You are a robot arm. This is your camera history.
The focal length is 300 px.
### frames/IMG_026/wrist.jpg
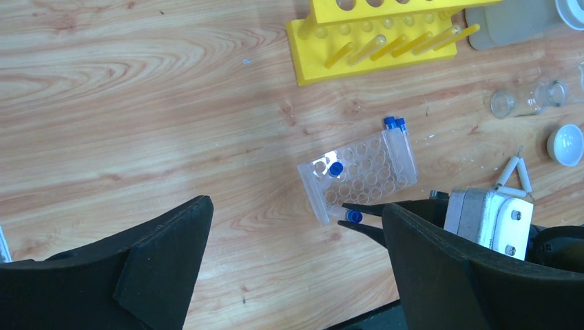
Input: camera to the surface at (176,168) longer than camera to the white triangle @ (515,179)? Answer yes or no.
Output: No.
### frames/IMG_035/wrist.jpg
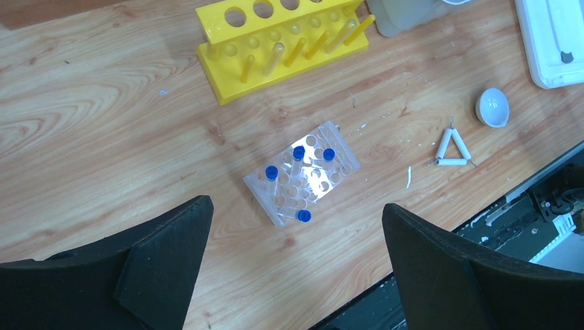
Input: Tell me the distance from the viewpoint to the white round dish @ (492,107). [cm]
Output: 48.6
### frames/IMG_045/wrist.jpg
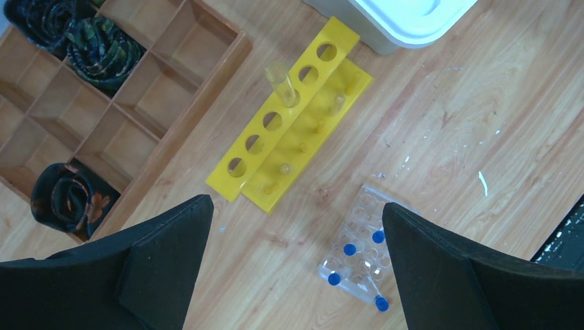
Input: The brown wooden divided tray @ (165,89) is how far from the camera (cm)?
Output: 41.9
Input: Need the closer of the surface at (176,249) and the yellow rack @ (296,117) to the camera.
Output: surface at (176,249)
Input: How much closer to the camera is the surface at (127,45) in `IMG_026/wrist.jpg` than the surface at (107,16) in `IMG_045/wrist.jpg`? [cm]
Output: 5.8
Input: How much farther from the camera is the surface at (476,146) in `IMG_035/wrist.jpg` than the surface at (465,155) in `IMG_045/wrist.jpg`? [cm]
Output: 9.6
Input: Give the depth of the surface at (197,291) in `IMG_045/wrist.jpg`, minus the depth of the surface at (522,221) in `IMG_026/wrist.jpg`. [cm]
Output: 25.5
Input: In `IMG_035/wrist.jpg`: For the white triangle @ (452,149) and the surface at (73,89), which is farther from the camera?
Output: white triangle @ (452,149)
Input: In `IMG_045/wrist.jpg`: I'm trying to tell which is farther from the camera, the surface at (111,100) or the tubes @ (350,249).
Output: surface at (111,100)
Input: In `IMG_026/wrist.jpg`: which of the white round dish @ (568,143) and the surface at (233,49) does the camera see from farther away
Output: white round dish @ (568,143)
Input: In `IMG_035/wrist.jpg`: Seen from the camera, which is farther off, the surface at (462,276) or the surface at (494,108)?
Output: surface at (494,108)
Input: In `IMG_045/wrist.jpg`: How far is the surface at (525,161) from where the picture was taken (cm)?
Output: 39.4
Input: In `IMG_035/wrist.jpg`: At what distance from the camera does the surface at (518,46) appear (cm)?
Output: 53.8
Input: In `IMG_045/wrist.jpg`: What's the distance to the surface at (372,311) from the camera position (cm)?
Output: 40.6
